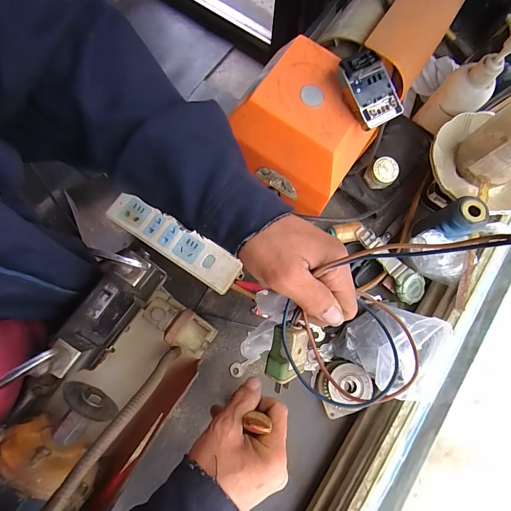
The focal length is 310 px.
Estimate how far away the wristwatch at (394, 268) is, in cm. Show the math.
Edges: (355, 232), (421, 298)
Physical span ≈ 13.0 cm
Span in the image = √((421 - 355)² + (298 - 232)²) = 93 px
Distance = focal length × physical span / span in the image = 310 × 13.0 / 93 = 43.3 cm
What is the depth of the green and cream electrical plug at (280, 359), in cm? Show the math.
Edges: (294, 325), (278, 392)
Physical span ≈ 5.5 cm
Span in the image = √((294 - 278)² + (392 - 325)²) = 69 px
Distance = focal length × physical span / span in the image = 310 × 5.5 / 69 = 24.7 cm
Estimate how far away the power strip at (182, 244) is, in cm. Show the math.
Edges: (115, 199), (234, 281)
Physical span ≈ 19.3 cm
Span in the image = √((234 - 115)² + (281 - 199)²) = 145 px
Distance = focal length × physical span / span in the image = 310 × 19.3 / 145 = 41.3 cm
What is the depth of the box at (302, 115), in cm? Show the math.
Edges: (338, 57), (251, 172)
Physical span ≈ 16.4 cm
Span in the image = √((338 - 251)² + (172 - 57)²) = 144 px
Distance = focal length × physical span / span in the image = 310 × 16.4 / 144 = 35.3 cm
